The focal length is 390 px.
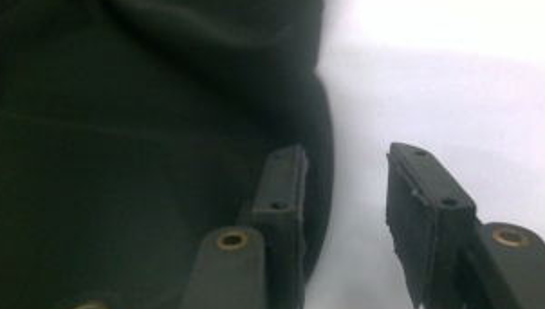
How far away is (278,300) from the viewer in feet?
0.25

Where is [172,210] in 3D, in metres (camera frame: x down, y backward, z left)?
(0.017, -0.126, 0.031)

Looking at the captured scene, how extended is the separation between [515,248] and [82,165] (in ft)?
0.45

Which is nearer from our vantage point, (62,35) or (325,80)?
(325,80)

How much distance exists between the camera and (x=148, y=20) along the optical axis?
18.0cm

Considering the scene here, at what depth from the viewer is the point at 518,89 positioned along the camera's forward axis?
0.13m

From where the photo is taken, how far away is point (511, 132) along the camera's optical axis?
0.13 m

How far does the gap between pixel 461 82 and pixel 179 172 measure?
10.7 cm

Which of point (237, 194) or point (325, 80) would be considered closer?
point (237, 194)

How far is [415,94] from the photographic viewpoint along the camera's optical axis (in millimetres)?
142

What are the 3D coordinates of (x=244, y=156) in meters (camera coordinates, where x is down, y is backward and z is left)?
(0.001, -0.134, 0.009)

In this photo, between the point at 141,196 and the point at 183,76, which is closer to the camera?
the point at 141,196

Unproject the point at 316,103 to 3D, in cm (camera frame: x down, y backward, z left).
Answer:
(-1.8, -14.1, -1.6)

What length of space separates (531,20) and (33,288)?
7.74 inches

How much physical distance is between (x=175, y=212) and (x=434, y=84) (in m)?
0.10

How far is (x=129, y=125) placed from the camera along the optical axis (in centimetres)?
15.5

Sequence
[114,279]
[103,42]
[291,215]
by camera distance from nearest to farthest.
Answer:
[291,215] < [114,279] < [103,42]

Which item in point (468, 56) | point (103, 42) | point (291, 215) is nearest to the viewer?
point (291, 215)

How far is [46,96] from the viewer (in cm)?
17.5

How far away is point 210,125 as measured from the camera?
0.15 metres

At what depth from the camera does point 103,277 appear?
0.12 meters

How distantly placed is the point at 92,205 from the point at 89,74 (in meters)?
0.07

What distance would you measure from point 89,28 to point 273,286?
16.9 centimetres
